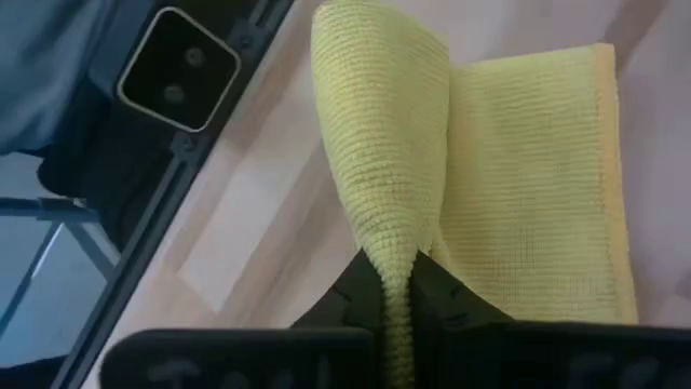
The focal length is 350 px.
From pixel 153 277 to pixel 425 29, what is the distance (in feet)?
0.58

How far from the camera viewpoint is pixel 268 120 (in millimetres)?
169

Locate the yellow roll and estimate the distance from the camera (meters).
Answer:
(394, 254), 0.085 meters

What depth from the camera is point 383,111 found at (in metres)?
0.09

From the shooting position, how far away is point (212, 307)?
167 mm

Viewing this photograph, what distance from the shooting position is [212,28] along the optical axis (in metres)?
0.15

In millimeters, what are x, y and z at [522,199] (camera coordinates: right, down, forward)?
(56, 1, 111)

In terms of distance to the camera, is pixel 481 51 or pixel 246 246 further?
pixel 246 246

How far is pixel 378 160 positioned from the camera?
0.292 ft

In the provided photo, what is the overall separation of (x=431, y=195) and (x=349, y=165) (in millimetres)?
27

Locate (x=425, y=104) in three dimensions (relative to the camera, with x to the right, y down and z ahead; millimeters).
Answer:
(24, -28, 107)

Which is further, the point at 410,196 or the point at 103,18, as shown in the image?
the point at 103,18

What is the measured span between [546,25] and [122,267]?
0.23 m

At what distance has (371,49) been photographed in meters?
0.10

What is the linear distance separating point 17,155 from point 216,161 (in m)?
0.64

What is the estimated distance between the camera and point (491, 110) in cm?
11.8

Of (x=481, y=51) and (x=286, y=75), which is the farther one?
(x=286, y=75)

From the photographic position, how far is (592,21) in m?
0.12
